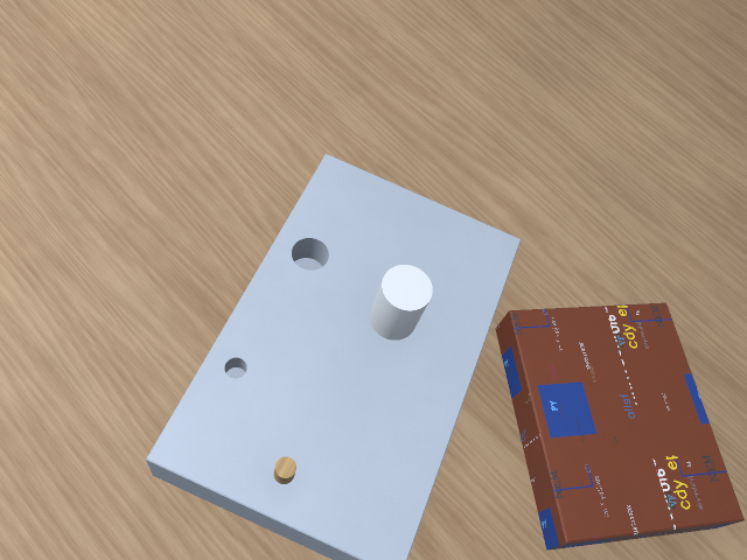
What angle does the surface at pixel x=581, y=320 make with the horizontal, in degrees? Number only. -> 0
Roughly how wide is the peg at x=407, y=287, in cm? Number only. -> 2.2
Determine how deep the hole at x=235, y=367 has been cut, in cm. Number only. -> 1.2
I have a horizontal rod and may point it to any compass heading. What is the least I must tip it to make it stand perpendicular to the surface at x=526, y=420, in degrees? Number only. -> 0
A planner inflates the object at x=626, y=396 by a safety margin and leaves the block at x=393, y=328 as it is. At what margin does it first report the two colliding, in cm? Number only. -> 0.7
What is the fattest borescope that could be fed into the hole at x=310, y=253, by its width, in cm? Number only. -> 1.8
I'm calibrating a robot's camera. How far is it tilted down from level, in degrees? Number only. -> 60
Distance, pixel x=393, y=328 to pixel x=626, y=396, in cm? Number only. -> 11.9
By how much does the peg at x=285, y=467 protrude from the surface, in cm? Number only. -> 1.1
